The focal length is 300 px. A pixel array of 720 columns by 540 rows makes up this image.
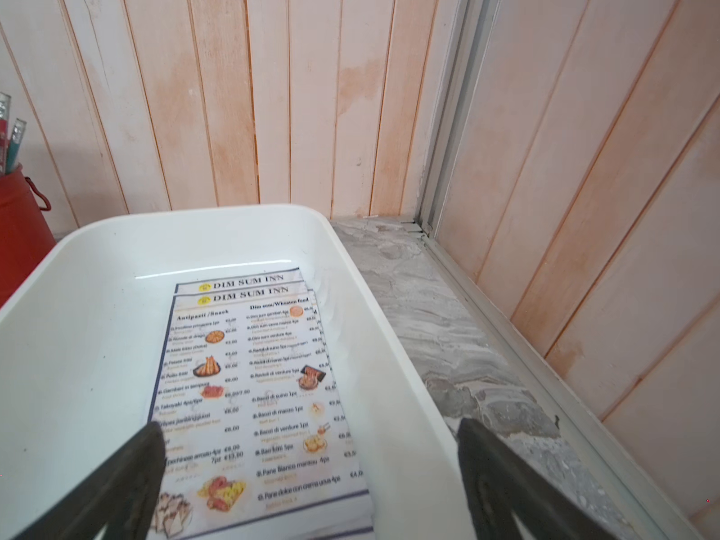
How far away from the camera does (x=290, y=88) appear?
39.5cm

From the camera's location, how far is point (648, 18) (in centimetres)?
25.9

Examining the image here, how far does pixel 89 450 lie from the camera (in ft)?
0.588

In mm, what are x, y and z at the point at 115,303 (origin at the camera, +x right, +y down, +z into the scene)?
(-250, 32, 275)

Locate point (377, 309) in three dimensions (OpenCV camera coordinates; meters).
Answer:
(0.010, 0.025, 0.211)

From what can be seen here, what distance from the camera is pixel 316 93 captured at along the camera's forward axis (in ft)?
1.332

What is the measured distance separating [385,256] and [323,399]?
0.707ft

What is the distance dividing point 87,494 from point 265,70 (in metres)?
0.436

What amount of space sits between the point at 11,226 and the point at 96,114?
0.193 meters

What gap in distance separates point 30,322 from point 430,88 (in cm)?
49.8

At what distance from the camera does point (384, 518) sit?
177 mm

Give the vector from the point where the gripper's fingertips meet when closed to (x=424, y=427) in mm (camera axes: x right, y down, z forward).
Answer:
(45, 25, 66)

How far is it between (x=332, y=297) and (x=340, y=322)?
0.027m

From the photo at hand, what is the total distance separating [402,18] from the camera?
390 mm

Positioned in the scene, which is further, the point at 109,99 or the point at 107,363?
the point at 109,99

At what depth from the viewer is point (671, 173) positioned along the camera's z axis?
25.2 centimetres

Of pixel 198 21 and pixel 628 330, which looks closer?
pixel 628 330

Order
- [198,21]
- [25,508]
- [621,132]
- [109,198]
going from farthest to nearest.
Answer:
[109,198]
[198,21]
[621,132]
[25,508]

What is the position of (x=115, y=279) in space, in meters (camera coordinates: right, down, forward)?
(-0.255, 0.010, 0.280)

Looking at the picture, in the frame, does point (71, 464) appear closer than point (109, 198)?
Yes

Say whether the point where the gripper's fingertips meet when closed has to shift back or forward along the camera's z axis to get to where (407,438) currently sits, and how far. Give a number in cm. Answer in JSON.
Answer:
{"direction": "forward", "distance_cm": 8.0}

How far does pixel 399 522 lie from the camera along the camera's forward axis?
176 mm

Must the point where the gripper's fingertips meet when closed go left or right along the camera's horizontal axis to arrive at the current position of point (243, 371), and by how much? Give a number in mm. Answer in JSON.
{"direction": "left", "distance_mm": 83}

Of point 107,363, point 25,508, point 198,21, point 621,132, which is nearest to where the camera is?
point 25,508

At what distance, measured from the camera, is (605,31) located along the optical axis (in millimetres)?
285

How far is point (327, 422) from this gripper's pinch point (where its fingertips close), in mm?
131

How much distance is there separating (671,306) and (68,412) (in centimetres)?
44.8
